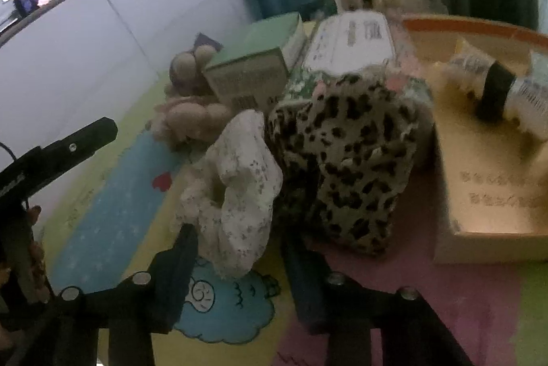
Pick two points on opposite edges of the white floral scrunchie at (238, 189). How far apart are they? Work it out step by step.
Actual size ≈ 8.5 cm
Edges: (210, 262), (247, 110)
Apparent size = √((247 - 210)² + (262 - 110)²) = 156 px
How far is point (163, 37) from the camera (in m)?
0.502
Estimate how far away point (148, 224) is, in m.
0.191
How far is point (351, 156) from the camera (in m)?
0.090
